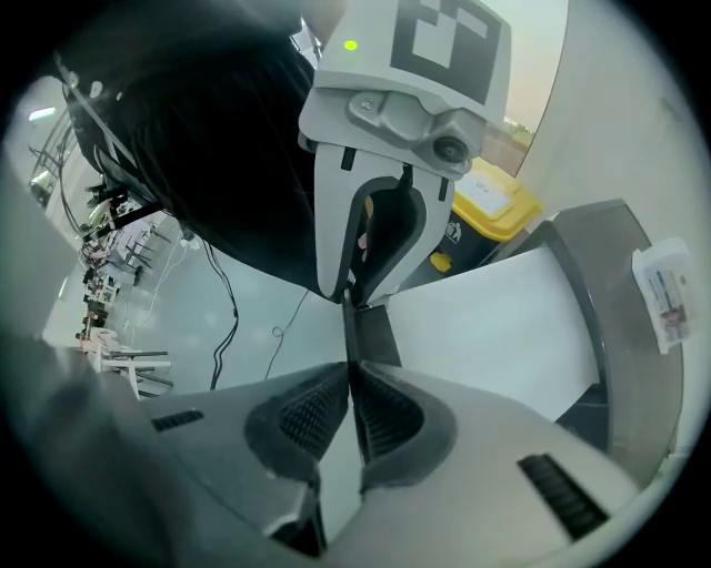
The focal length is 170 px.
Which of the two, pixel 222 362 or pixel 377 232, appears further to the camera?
pixel 222 362

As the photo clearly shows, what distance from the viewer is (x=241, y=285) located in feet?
3.88

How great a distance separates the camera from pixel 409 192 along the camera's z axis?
0.307ft

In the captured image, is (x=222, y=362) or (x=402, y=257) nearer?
(x=402, y=257)

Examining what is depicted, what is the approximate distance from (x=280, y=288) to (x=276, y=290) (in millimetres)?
37

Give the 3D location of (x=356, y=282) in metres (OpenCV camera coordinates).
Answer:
(0.000, 0.001, 0.125)

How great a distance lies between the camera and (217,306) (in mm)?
1112

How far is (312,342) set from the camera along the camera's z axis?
945mm

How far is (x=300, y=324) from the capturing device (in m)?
1.00

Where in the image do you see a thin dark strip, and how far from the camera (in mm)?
[349, 328], 126 mm

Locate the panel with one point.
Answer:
[490,321]

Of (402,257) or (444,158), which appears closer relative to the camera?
(444,158)

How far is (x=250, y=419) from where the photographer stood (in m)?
0.04

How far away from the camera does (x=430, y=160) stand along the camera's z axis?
0.08 m

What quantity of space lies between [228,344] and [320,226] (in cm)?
134.7

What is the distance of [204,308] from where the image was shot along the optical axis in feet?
3.66

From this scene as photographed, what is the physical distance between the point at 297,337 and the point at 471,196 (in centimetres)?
111.5

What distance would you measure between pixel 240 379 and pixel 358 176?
4.345 feet

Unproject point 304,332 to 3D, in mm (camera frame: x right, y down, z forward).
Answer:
(-310, 316, 976)
